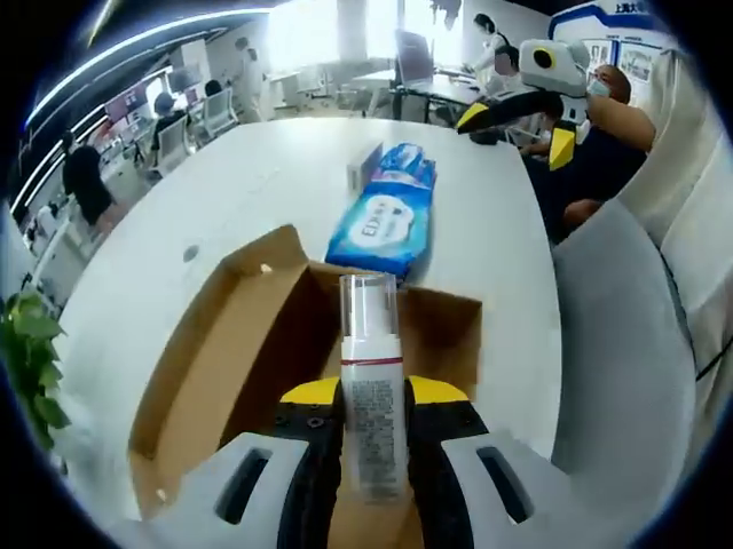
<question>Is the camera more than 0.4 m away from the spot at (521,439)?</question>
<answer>Nope</answer>
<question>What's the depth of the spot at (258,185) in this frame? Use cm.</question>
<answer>46.1</answer>
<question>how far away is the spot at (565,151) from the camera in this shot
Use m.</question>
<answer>0.134</answer>
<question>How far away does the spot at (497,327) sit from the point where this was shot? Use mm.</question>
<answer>257</answer>
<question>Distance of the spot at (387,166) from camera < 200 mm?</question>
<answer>Nope</answer>
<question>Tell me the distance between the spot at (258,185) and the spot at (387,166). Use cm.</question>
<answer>28.6</answer>
